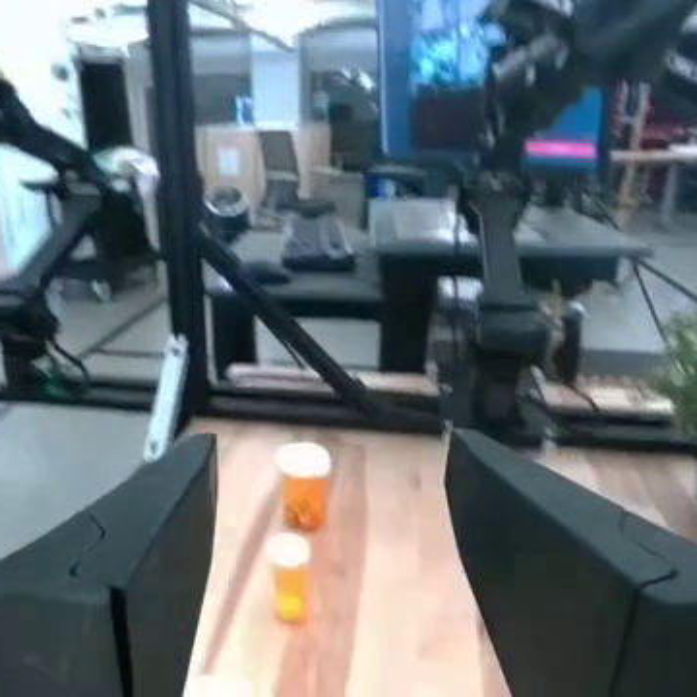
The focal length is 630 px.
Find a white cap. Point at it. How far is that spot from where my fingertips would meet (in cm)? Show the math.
Where the fingertips would meet: at (334, 459), depth ~ 10.9 cm
White cap: at (303, 461), depth ~ 55.8 cm
Forward = object depth - fingertip depth = 55.8 - 10.9 = 44.9 cm
Right of the fingertips ~ 1.6 cm
Down from the fingertips ~ 7.9 cm
Distance = sqrt(forward**2 + right**2 + down**2) = sqrt(44.9**2 + 1.6**2 + 7.9**2) = 45.6 cm
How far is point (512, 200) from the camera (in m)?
0.802
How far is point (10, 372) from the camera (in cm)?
82.5
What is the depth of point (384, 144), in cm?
140.1
